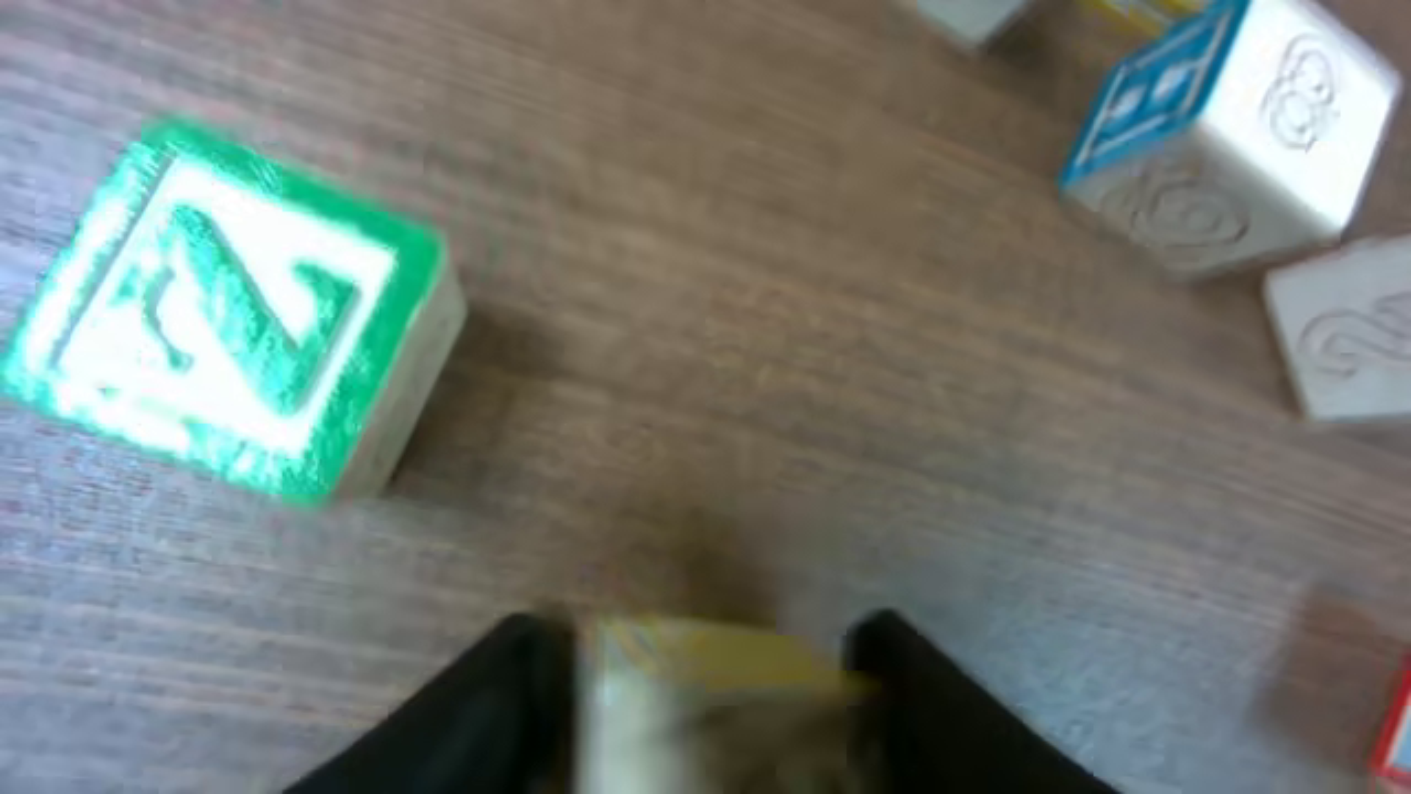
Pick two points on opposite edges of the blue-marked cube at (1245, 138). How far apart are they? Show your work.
True size ≈ 4.5 cm
Edges: (1127, 55), (1354, 215)
Size in the image = √((1354 − 1127)² + (215 − 55)²) = 278 px
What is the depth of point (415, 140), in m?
0.103
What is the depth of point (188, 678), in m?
0.089
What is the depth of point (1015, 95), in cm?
13.2
